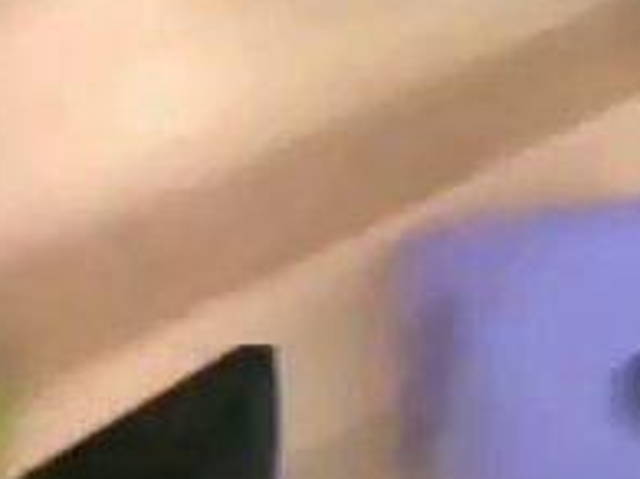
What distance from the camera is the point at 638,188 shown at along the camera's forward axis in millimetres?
294

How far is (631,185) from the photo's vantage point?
0.294 metres

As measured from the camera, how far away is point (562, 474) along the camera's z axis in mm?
204

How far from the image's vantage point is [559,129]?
0.292 m

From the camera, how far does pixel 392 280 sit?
0.931ft

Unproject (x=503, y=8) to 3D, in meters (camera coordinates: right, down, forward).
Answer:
(0.052, -0.064, 0.290)

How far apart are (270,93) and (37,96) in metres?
0.057

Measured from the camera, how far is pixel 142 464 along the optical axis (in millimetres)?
79

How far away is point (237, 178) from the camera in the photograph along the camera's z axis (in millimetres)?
279

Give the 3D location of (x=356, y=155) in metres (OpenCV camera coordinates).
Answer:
(0.011, -0.022, 0.283)

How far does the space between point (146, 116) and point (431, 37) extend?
78mm

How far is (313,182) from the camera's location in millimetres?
281

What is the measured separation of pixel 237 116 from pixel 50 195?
5.0cm

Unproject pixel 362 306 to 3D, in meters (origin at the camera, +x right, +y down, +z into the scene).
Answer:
(0.012, 0.018, 0.282)

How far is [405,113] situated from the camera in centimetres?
28.5
